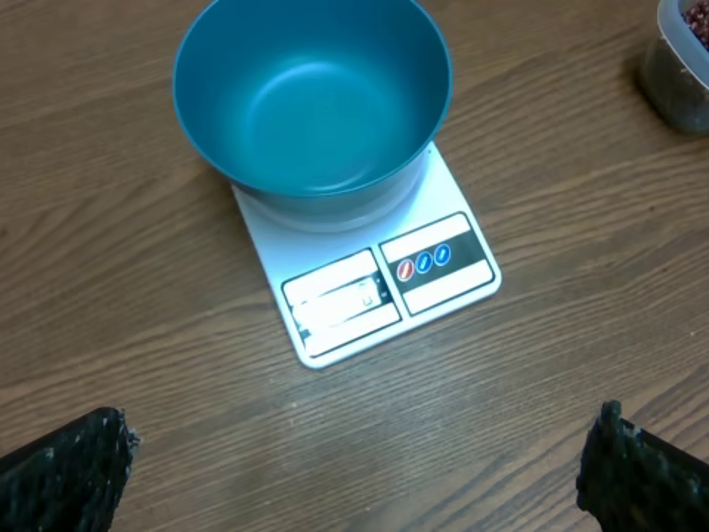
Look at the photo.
**Question:** Which one is closer to the fingertips here, the tub at [694, 89] or the blue bowl at [313, 101]?
**Answer:** the blue bowl

**Question:** how far forward must the claw go to be level with the white scale at [384, 281]
[cm]
**Answer:** ~22 centimeters

**Question:** Does the white scale at [384, 281] appear on the right-hand side relative to the gripper? Yes or no?
**Answer:** yes

